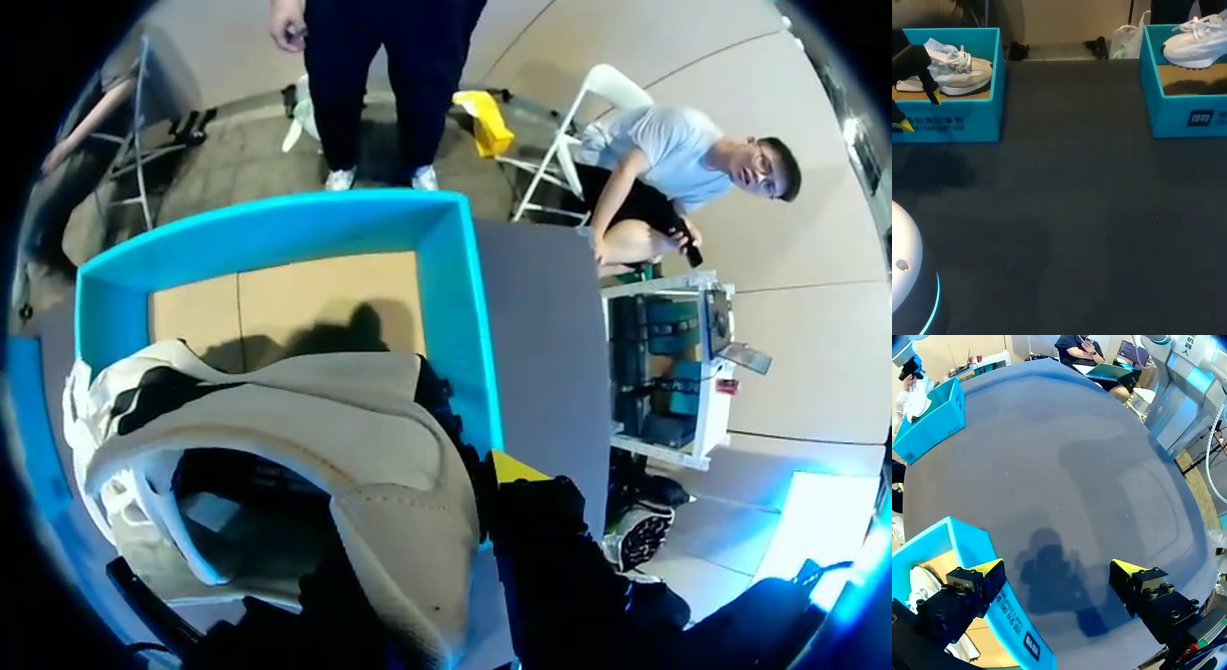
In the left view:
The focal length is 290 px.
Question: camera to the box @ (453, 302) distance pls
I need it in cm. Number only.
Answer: 24.8

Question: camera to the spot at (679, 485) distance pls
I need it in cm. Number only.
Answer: 106.0

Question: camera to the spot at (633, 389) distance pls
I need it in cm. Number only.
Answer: 123.7

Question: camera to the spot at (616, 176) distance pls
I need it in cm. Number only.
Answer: 74.1

